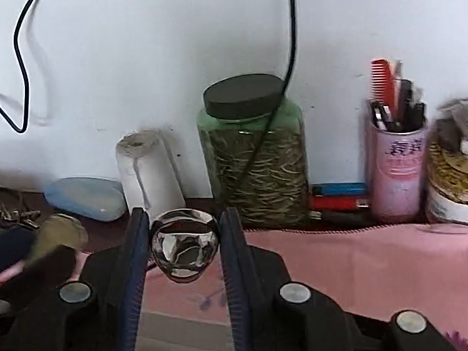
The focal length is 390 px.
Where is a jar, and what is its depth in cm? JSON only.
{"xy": [271, 197], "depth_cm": 38.5}
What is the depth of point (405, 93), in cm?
34.2
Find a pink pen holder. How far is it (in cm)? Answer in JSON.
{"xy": [399, 155], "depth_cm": 34.1}
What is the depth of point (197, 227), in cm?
11.7
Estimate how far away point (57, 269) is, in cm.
15.1
